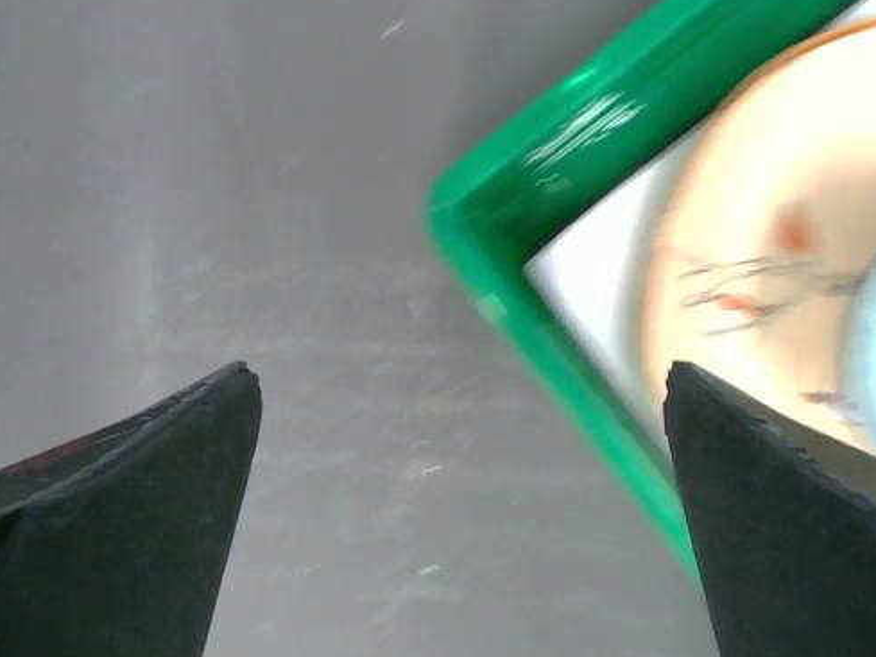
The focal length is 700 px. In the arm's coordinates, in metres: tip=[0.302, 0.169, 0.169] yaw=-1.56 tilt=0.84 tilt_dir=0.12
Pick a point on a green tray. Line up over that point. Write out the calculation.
Green tray: at (751, 20)
Where the gripper would land: (498, 329)
Gap right in the image ≈ 0.097 m
Gap up in the image ≈ 0.122 m
Image right, in the arm's axes = (cos(yaw), sin(yaw)) = (cos(-1.56), sin(-1.56)) = (0.011, -1.000)
Image up, in the arm's axes = (-sin(yaw), cos(yaw)) = (1.000, 0.011)
Move = gap right × image right + gap up × image up = 0.097 × (0.011, -1.000) + 0.122 × (1.000, 0.011) = (0.123, -0.096) m
New position = tip + move = (0.302, 0.169) + (0.123, -0.096) = (0.425, 0.073) m
Length of the move = √(0.123² + (-0.096)²) = 0.156 m
Already lined up (within 0.02 m)? 0.156 ≥ 0.02, so no
